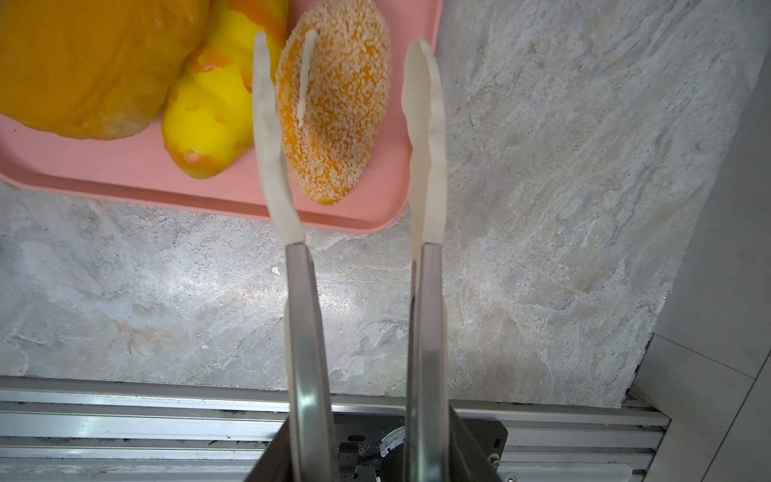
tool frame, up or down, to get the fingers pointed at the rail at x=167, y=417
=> Down.
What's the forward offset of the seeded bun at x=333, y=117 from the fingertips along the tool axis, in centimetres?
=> Around 10.1 centimetres.
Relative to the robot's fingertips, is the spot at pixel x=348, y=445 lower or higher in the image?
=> Lower.
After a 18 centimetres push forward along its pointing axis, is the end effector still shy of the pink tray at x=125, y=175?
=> Nope.
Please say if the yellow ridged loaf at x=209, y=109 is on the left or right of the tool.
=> Left.
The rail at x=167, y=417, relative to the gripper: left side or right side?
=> Left.
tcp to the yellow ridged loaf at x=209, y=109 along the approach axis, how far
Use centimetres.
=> Around 10.7 centimetres.
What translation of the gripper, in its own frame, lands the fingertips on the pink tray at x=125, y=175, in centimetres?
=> Left 16.1 centimetres, up 5.4 centimetres and forward 12.5 centimetres.
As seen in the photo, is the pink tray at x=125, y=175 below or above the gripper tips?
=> Above.
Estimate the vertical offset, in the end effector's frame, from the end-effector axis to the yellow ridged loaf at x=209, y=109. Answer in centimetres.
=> Up 9.0 centimetres.
